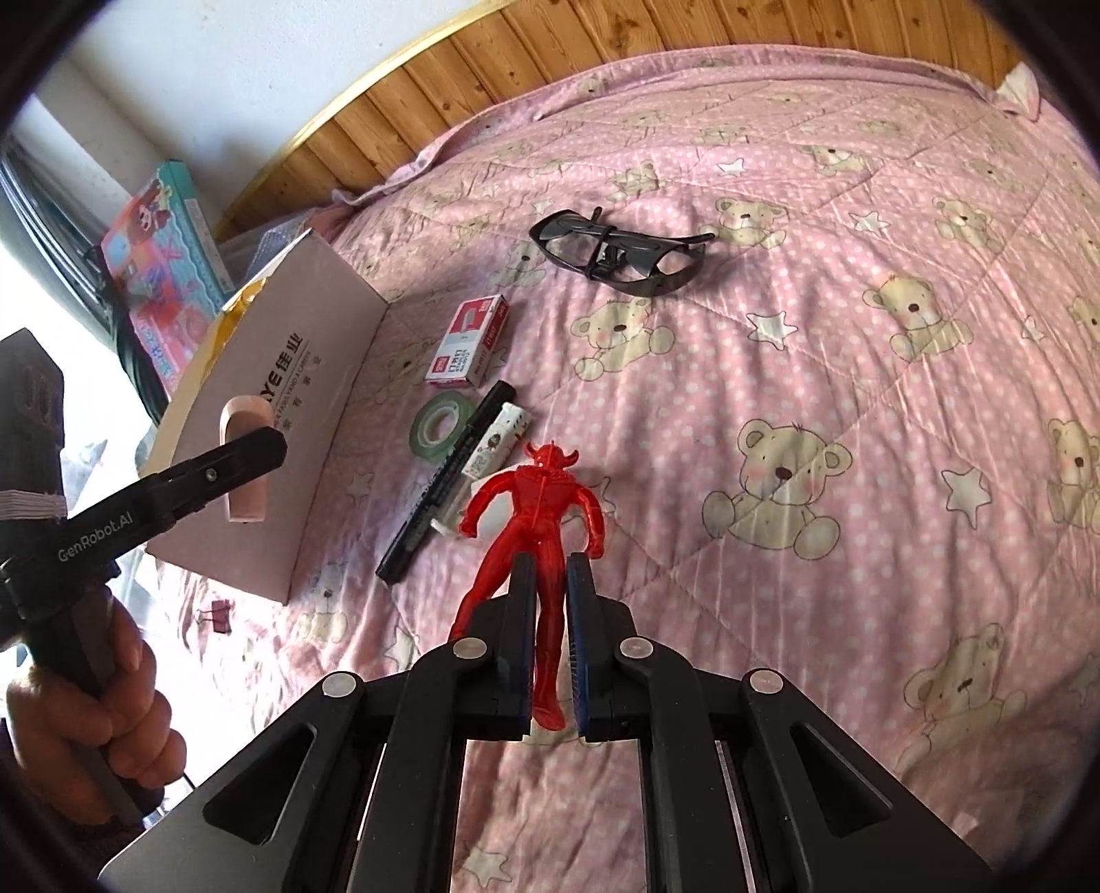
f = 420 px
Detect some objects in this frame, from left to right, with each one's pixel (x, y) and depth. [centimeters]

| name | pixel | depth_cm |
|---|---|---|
| white cardboard box | [301, 344] | 30.1 |
| black marker pen | [397, 560] | 22.4 |
| green tape roll | [437, 426] | 26.6 |
| red and white box | [462, 357] | 26.7 |
| black safety glasses | [634, 264] | 22.5 |

